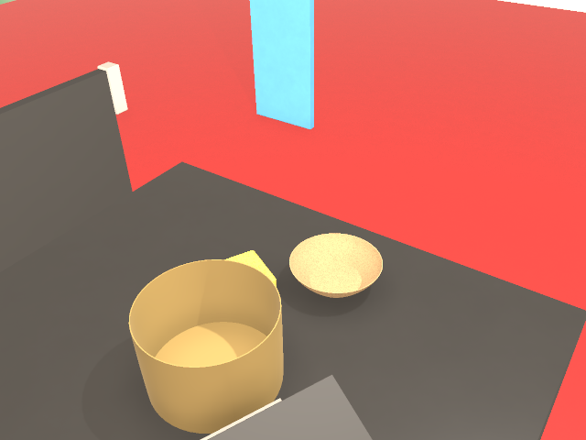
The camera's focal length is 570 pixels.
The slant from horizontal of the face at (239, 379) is 90 deg.
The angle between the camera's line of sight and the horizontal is 36 deg.
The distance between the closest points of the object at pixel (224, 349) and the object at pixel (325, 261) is 64 mm.
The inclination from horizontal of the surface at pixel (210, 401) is 89 deg.
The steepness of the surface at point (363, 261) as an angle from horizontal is 48 deg.
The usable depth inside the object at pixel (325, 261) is 29 mm.
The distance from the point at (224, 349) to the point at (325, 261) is 183 mm.
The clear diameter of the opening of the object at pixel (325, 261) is 110 mm.
